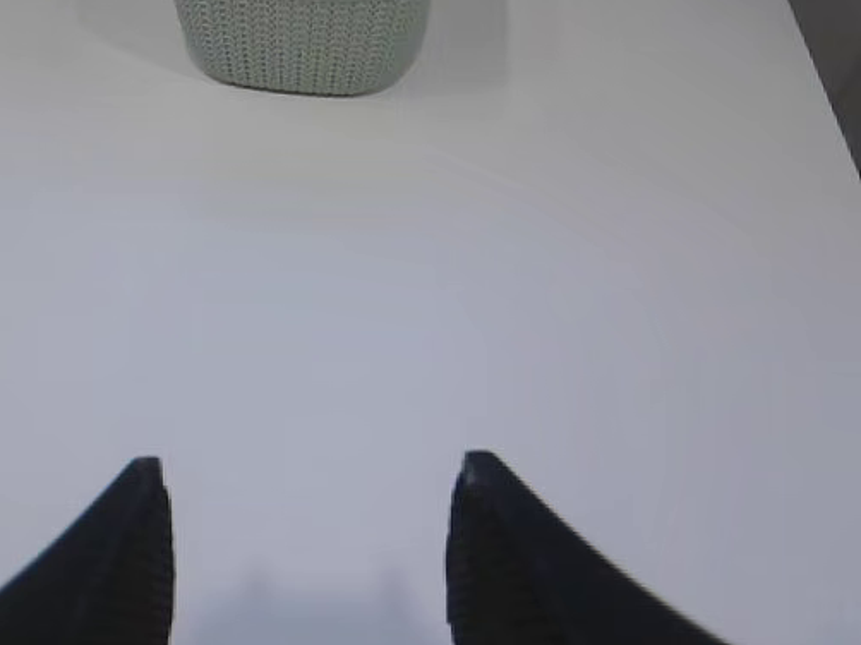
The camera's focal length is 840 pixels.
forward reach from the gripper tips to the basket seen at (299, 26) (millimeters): 378
